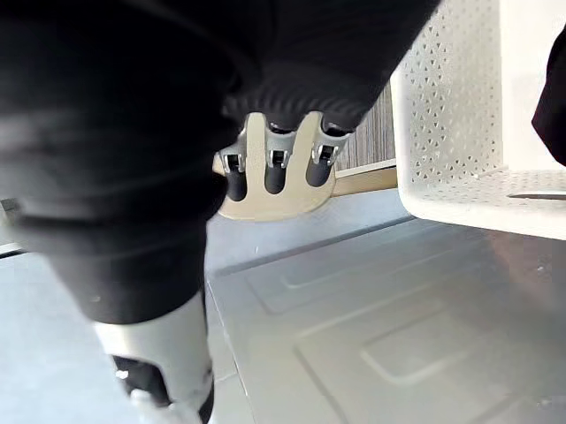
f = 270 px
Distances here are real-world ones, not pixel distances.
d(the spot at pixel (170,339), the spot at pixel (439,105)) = 13 in
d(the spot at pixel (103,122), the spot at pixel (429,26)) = 14 in
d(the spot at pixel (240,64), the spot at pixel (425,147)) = 12 in
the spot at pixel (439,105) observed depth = 11 in
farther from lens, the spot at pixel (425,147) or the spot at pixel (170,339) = the spot at pixel (425,147)
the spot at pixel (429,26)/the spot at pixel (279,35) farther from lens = the spot at pixel (429,26)
